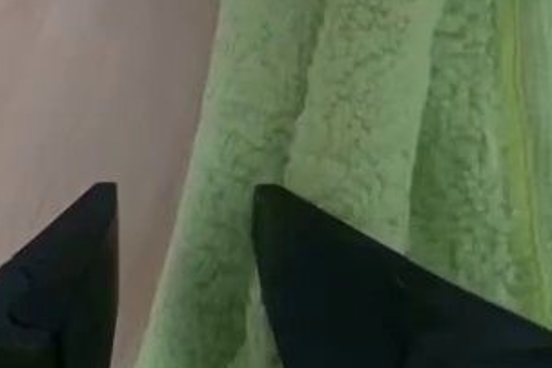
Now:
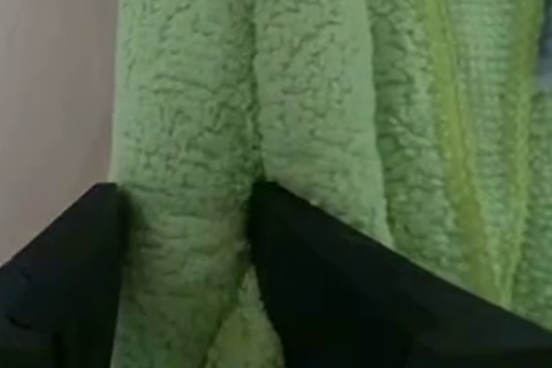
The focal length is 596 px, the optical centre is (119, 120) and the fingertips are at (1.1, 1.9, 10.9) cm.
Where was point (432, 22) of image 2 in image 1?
[507, 89]
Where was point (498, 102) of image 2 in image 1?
out of view
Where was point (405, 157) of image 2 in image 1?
[474, 211]
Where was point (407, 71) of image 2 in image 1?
[482, 131]
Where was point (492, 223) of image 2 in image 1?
[549, 281]
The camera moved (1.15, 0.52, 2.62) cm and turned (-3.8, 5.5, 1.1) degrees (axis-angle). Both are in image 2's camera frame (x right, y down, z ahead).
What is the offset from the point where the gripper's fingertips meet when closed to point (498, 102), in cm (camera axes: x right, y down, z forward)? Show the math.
Same point in image 1: out of view, so can't triangulate
Depth ≈ 10.9 cm
Right of the camera = (x - centre x) * depth / focal length = (498 - 119) * 10.9 / 596 = 6.9 cm
Down from the camera = (y - centre y) * depth / focal length = (102 - 120) * 10.9 / 596 = -0.3 cm
Offset = (right, down, depth) - fingertips = (6.9, -0.3, 10.9) - (1.1, 1.9, 10.9) = (5.8, -2.2, 0.0) cm
Between the fingers? no
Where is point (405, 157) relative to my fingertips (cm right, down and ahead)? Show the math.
Same point in image 1: (474, 211)
Lens distortion: too large to triangulate
Depth ≈ 10.7 cm
Right of the camera = (x - centre x) * depth / focal length = (405 - 119) * 10.7 / 596 = 5.1 cm
Down from the camera = (y - centre y) * depth / focal length = (157 - 120) * 10.7 / 596 = 0.7 cm
Offset = (right, down, depth) - fingertips = (5.1, 0.7, 10.7) - (1.1, 1.9, 10.9) = (4.0, -1.2, -0.2) cm
Between the fingers? maybe
